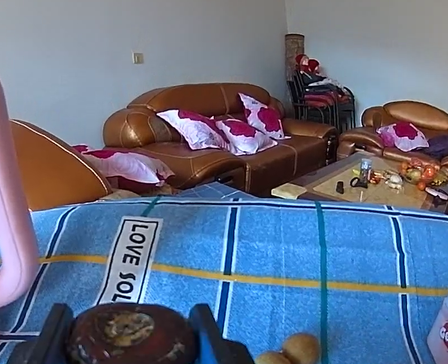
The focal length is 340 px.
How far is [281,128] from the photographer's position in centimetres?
311.0

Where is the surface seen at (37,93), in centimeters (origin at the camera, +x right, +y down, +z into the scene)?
(-117.3, -61.7, 193.9)

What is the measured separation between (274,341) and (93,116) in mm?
2372

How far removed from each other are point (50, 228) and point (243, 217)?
18.1cm

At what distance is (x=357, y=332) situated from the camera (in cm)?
23.1

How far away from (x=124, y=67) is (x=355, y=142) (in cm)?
224.4

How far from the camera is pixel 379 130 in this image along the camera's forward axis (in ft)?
10.59

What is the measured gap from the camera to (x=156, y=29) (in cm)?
264.8

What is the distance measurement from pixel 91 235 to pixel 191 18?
10.157ft

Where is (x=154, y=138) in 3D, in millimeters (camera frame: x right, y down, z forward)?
(-461, -298, 2261)

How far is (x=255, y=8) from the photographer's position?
3690 mm

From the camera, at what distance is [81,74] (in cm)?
217.7

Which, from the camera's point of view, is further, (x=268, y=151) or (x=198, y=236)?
(x=268, y=151)

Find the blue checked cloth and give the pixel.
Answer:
(279, 269)

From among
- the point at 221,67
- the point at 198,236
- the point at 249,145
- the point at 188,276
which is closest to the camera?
the point at 188,276

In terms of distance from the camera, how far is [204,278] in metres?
0.26

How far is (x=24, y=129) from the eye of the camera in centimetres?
98.4

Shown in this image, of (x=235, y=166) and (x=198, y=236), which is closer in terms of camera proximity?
(x=198, y=236)
